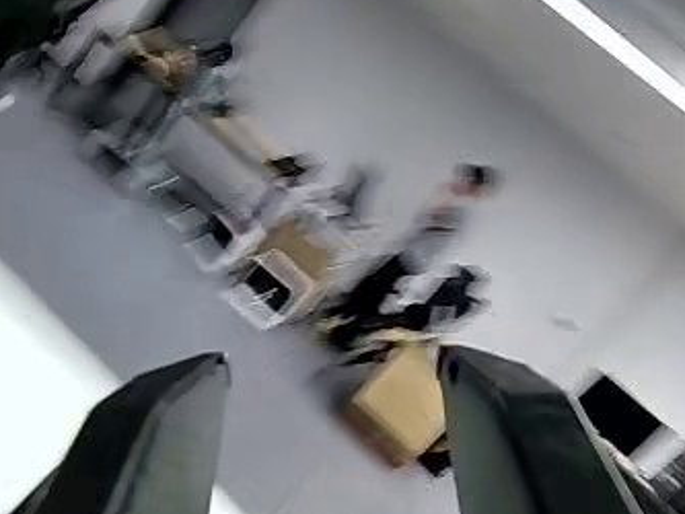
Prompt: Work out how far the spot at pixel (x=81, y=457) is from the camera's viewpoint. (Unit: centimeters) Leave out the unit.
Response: 6.8

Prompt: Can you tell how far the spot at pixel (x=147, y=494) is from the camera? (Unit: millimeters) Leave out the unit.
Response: 67

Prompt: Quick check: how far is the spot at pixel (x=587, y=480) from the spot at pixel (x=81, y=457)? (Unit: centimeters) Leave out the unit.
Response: 5.4

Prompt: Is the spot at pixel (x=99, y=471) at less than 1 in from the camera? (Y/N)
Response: N

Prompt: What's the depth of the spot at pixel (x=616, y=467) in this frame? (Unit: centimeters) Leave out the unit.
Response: 6.4

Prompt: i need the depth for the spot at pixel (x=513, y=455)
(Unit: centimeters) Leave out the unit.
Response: 6.6

